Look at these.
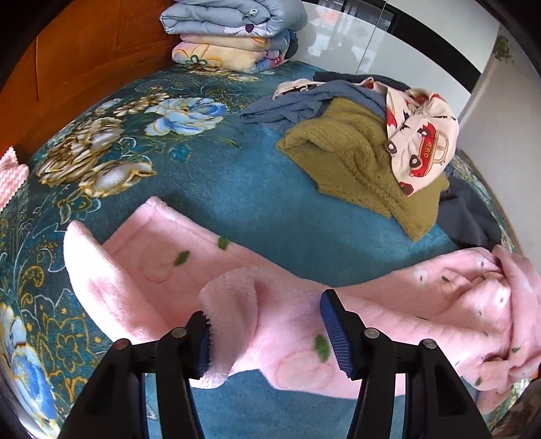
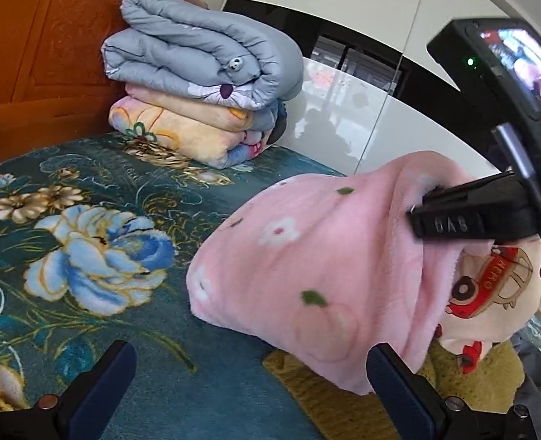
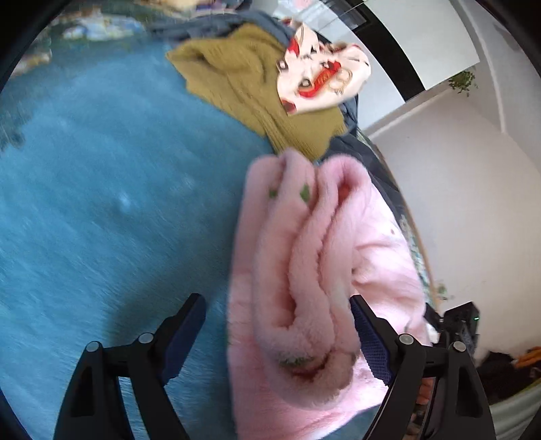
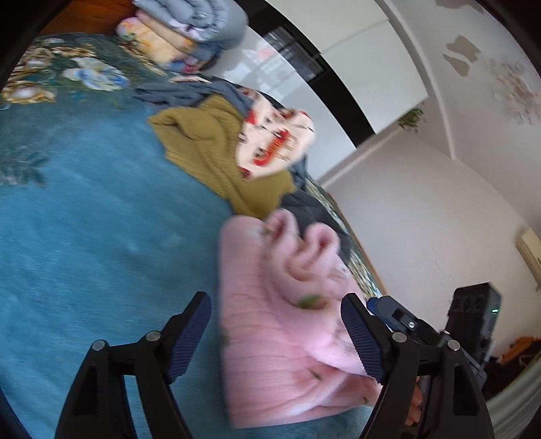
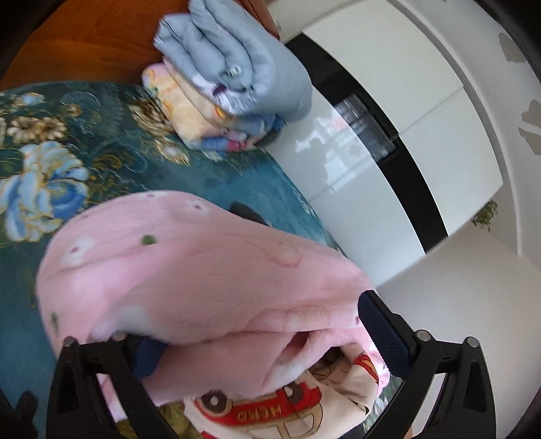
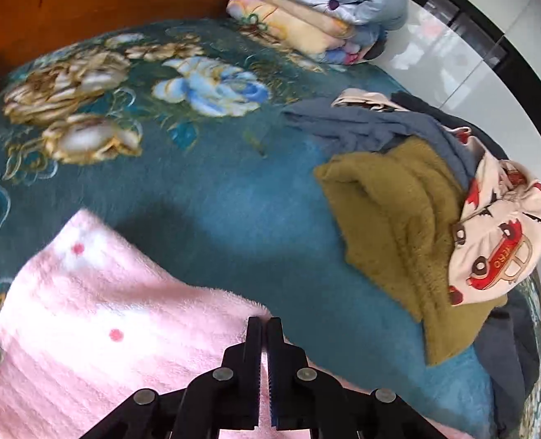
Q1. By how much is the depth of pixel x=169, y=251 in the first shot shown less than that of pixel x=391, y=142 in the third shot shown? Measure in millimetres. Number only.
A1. 2596

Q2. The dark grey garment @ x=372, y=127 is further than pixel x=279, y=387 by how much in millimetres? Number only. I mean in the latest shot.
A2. 213

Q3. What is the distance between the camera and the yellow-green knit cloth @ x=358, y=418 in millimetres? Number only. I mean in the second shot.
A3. 176

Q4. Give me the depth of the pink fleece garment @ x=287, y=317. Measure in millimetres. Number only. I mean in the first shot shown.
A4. 124

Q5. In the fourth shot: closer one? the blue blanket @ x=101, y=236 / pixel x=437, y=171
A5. blue blanket @ x=101, y=236

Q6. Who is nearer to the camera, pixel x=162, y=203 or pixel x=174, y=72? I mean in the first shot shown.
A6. pixel x=162, y=203

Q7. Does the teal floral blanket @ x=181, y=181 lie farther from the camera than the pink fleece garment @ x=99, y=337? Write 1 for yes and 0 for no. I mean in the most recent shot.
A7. 1

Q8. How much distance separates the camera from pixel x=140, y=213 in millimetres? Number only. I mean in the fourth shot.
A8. 188

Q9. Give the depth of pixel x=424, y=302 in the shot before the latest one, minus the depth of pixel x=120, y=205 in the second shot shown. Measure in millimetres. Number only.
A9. 1778

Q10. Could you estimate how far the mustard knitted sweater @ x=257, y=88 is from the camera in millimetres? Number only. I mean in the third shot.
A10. 271

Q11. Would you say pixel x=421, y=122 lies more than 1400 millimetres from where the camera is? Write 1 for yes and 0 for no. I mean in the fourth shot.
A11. 1

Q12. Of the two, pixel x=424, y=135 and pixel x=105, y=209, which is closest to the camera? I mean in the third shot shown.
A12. pixel x=105, y=209

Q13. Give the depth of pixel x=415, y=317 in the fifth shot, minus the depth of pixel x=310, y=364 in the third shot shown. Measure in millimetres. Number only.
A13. 2022

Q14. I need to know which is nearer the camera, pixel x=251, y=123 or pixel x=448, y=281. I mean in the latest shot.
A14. pixel x=448, y=281

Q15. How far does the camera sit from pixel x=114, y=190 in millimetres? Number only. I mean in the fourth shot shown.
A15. 172

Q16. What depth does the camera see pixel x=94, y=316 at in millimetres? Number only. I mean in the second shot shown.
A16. 194

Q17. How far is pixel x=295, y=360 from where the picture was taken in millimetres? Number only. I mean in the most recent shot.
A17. 78

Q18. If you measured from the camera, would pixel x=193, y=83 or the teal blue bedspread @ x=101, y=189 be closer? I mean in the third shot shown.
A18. teal blue bedspread @ x=101, y=189

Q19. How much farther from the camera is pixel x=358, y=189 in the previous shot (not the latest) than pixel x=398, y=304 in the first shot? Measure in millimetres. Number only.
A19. 1218

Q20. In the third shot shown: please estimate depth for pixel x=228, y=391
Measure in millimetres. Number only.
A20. 122

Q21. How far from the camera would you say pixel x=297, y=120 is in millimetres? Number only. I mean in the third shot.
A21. 271

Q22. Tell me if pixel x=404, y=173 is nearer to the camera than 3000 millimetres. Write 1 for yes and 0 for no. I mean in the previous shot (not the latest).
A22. 1

